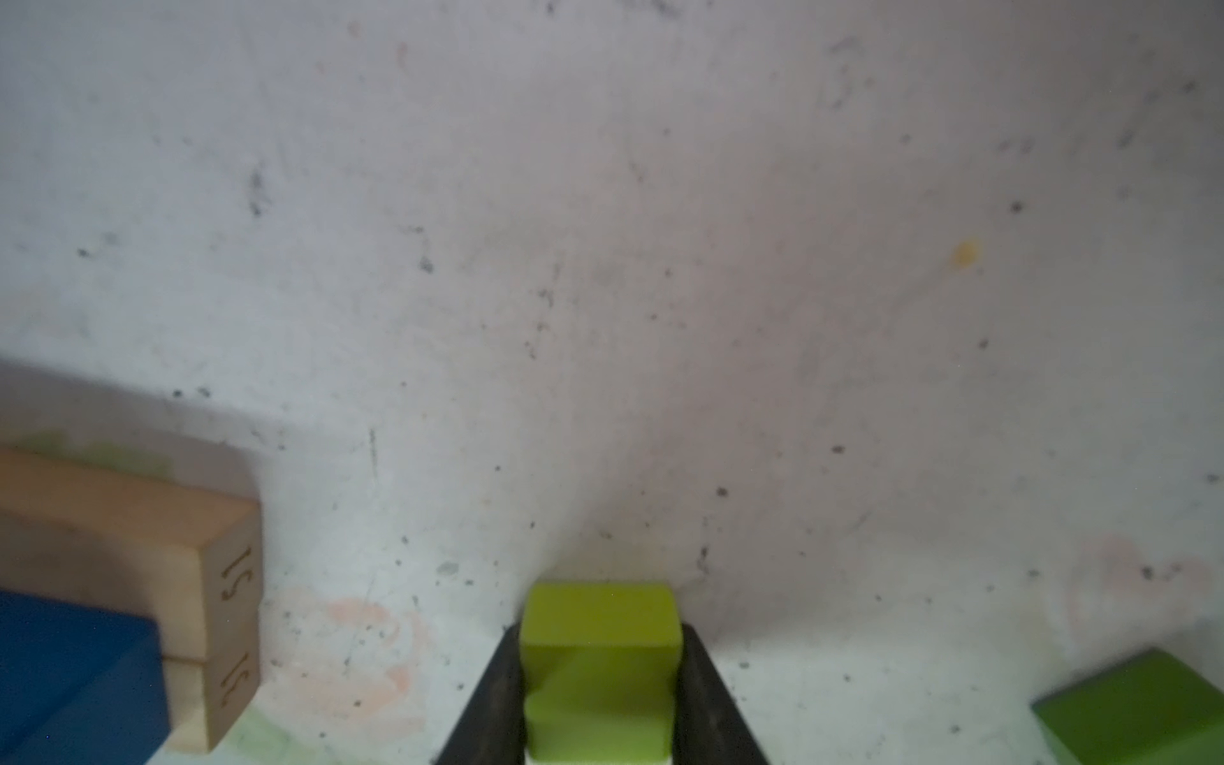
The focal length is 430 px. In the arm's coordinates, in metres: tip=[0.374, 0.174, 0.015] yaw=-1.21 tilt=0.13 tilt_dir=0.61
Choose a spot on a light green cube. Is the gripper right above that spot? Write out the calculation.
Light green cube: at (600, 662)
Spot straight below the gripper: (594, 652)
Offset right in the picture ≈ 0.001 m
Offset up in the picture ≈ 0.010 m (as if seen from straight overhead; perspective puts the point's pixel below the landing spot)
Picture right, in the arm's axes = (cos(yaw), sin(yaw)) = (cos(-1.21), sin(-1.21)) = (0.353, -0.936)
Picture up, in the arm's axes = (-sin(yaw), cos(yaw)) = (0.936, 0.353)
Move = offset right * picture right + offset up * picture up = 0.001 * (0.353, -0.936) + 0.010 * (0.936, 0.353) = (0.010, 0.003) m
New position = tip + move = (0.374, 0.174) + (0.010, 0.003) = (0.384, 0.177) m
Distance to move = sqrt(0.010^2 + 0.003^2) = 0.010 m
Lined up (within 0.02 m)? 0.010 < 0.02, so yes
